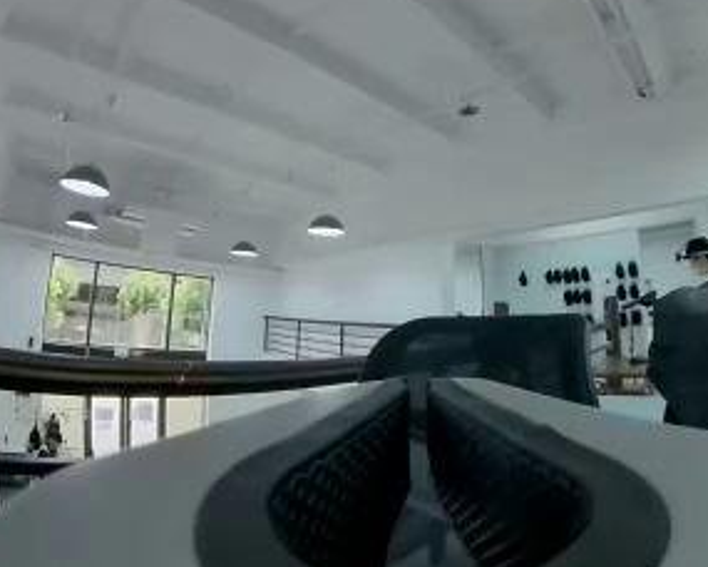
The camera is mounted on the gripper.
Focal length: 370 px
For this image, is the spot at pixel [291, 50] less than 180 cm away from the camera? Nope
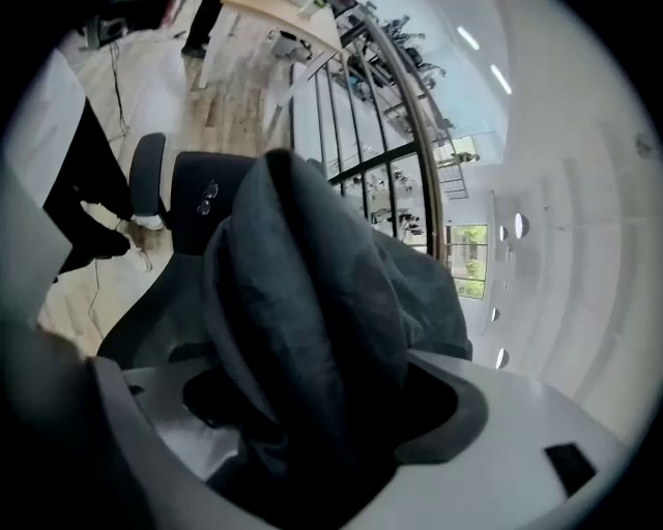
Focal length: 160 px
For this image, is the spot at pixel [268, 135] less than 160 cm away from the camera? Yep
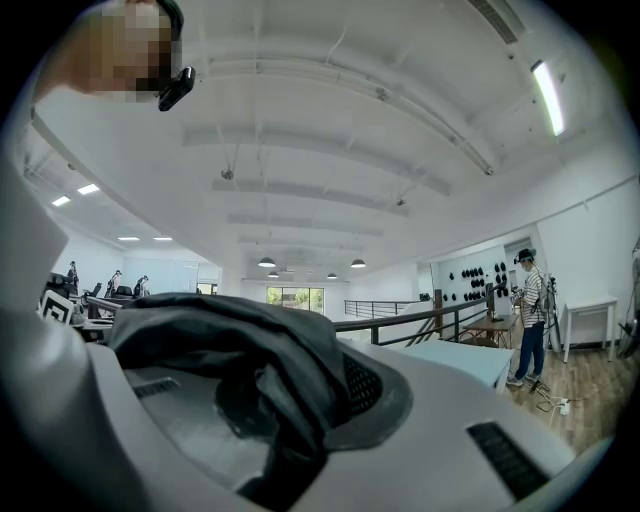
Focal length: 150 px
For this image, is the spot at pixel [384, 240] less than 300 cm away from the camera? Nope
